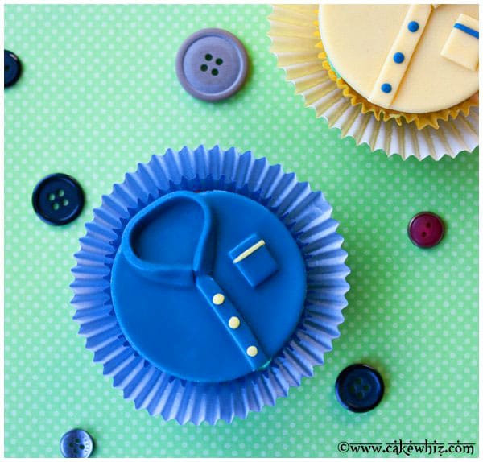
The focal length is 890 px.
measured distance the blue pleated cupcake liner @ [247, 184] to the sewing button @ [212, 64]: 5 centimeters.
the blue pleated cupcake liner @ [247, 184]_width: 8 centimeters.
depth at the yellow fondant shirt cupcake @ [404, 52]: 26 centimeters.
